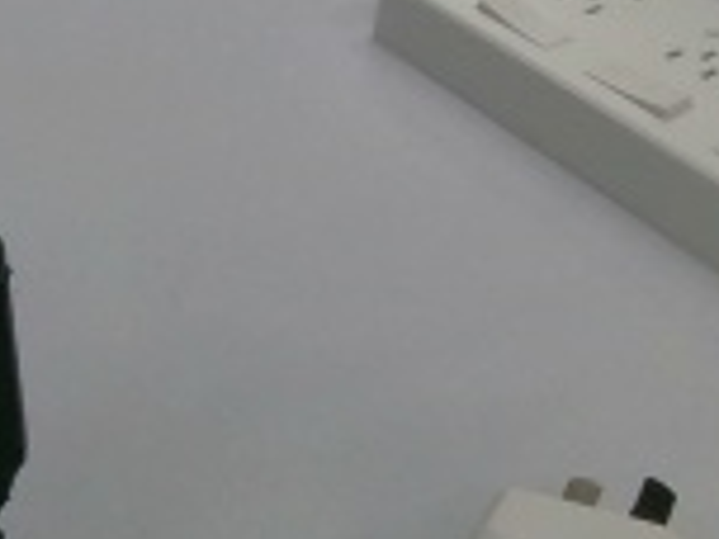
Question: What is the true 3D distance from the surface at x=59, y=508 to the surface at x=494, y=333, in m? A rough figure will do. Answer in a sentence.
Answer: A straight line from the surface at x=59, y=508 to the surface at x=494, y=333 would be 0.11 m long.

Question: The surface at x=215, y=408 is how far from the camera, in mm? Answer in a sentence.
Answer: Along the camera's viewing axis, the surface at x=215, y=408 is 223 mm out.

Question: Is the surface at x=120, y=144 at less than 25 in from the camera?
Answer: Yep.

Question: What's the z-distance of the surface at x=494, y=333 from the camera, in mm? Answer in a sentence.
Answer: From where the picture was taken, the surface at x=494, y=333 is about 248 mm away.

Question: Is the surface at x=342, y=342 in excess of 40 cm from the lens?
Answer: Nope.

